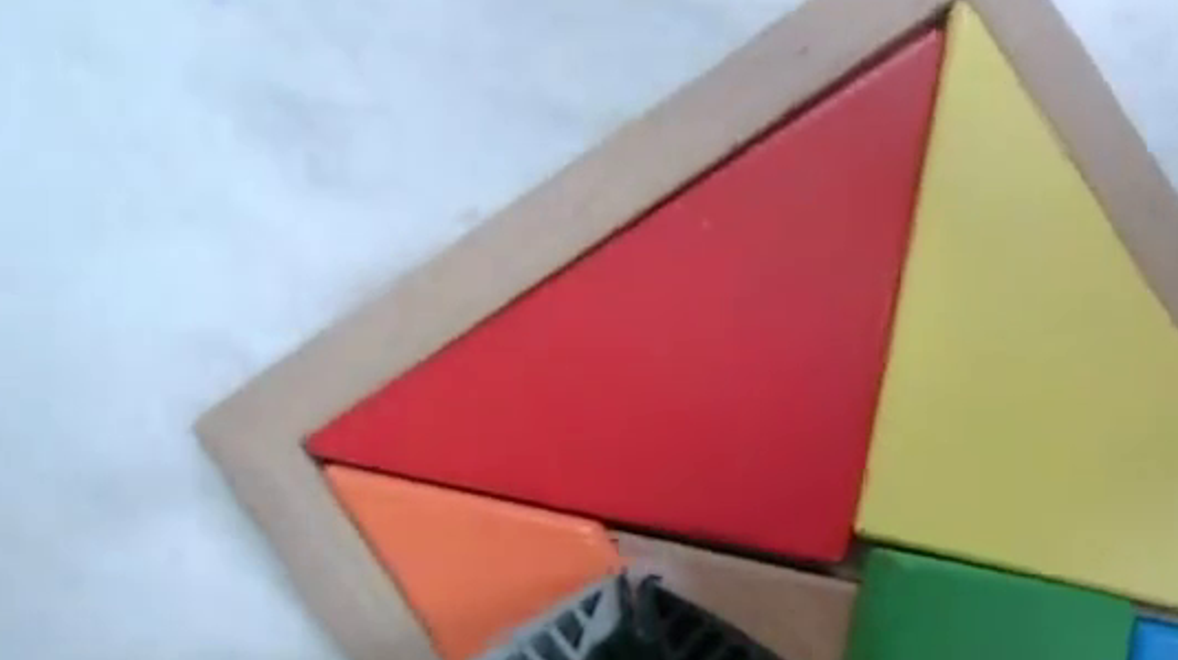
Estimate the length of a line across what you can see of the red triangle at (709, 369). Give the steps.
True size ≈ 4.8 cm
Edges: (620, 234), (833, 557)
Size in the image = √((833 - 620)² + (557 - 234)²) = 387 px
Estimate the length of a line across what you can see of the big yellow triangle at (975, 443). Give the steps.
True size ≈ 4.6 cm
Edges: (857, 519), (1170, 320)
Size in the image = √((1170 - 857)² + (519 - 320)²) = 371 px
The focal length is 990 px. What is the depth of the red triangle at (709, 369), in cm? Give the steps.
Distance = focal length · true size / size in the image = 990 · 4.8 / 387 = 12.3 cm
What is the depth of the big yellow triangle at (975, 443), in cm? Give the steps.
Distance = focal length · true size / size in the image = 990 · 4.6 / 371 = 12.3 cm
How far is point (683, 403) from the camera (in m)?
0.123
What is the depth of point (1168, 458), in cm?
12.5
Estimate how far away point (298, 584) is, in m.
0.126
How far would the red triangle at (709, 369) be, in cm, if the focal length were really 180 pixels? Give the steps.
Distance = focal length · true size / size in the image = 180 · 4.8 / 387 = 2.2 cm
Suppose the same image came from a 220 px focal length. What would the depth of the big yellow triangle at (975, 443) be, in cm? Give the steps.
Distance = focal length · true size / size in the image = 220 · 4.6 / 371 = 2.7 cm
